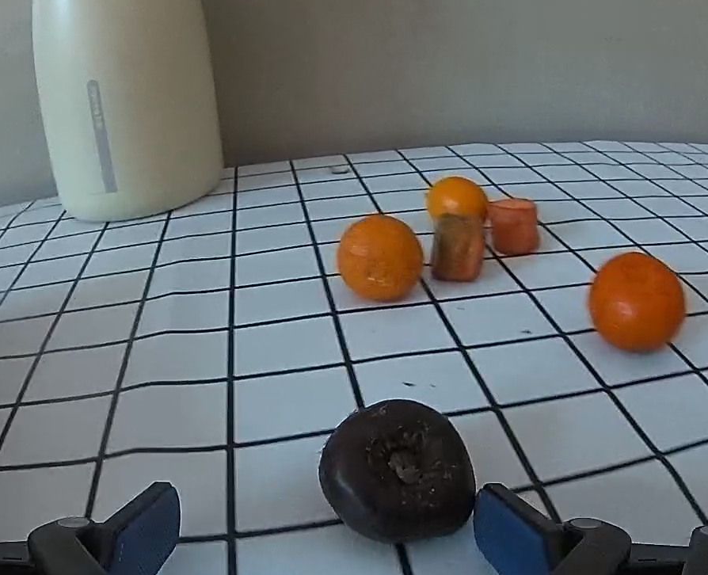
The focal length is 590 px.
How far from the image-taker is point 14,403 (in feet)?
0.734

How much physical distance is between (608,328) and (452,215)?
0.102 m

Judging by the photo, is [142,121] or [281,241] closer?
[281,241]

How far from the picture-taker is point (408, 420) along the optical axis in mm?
153

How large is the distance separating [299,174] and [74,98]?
19.3 cm

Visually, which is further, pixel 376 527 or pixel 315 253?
pixel 315 253

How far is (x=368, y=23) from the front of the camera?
50.4 cm

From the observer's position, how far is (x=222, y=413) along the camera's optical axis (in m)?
0.214

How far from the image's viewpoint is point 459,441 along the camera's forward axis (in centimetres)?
15.2

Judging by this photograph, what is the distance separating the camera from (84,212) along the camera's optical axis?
0.408m

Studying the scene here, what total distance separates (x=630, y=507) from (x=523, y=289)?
0.475 ft

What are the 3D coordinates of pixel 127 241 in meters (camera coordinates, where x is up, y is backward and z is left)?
(0.033, -0.376, 0.150)

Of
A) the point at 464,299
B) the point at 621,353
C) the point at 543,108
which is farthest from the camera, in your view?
the point at 543,108

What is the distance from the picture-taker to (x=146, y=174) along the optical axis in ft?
1.303

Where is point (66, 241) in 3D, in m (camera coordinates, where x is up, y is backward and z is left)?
(0.037, -0.390, 0.205)

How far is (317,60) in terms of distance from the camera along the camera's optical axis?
0.513m

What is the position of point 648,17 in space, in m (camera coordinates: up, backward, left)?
(0.297, -0.532, -0.315)

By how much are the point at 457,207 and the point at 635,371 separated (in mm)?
147

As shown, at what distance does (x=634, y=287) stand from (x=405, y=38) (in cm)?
37.7

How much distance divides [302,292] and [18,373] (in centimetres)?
14.6

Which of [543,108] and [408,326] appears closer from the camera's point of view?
[408,326]

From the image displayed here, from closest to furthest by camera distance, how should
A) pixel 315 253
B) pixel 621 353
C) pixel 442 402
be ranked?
1. pixel 442 402
2. pixel 621 353
3. pixel 315 253

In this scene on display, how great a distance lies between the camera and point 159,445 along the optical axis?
19.9 cm
